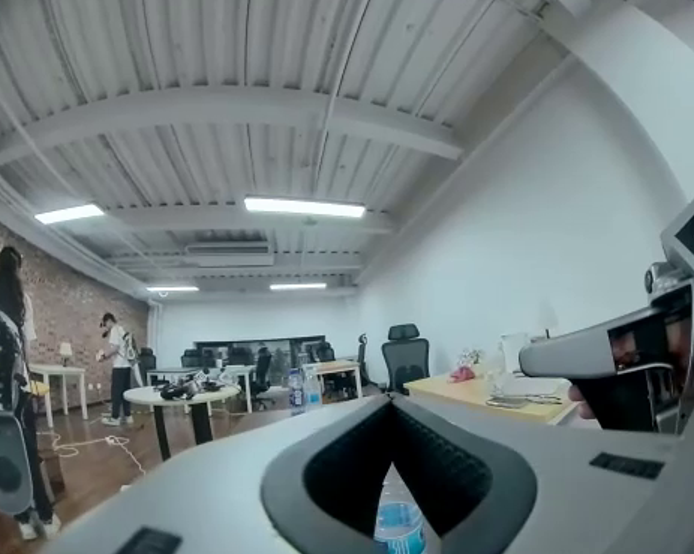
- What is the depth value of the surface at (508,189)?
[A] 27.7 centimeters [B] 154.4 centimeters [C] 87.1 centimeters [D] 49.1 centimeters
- B
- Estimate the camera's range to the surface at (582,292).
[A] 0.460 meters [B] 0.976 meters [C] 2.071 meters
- B
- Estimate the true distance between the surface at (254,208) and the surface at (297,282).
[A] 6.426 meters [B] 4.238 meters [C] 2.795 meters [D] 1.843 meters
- C
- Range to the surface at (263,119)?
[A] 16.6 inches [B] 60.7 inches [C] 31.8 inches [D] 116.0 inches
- B
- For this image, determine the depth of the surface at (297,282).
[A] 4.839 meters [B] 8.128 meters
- A
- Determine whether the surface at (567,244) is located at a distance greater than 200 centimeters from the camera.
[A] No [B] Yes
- A
